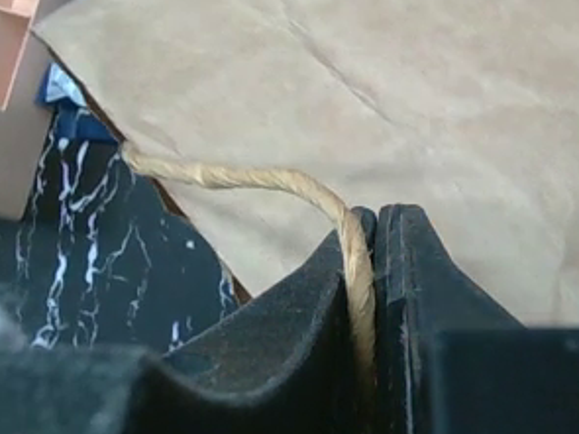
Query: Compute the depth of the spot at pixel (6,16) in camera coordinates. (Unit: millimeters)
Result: about 655 mm
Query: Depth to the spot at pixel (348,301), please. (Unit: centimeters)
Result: about 9.6 cm
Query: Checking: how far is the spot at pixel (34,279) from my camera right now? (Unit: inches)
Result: about 25.3 in
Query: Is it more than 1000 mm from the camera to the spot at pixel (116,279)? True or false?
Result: false
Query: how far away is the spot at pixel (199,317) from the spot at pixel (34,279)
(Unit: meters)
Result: about 0.177 m
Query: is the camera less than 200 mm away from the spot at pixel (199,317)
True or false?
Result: false
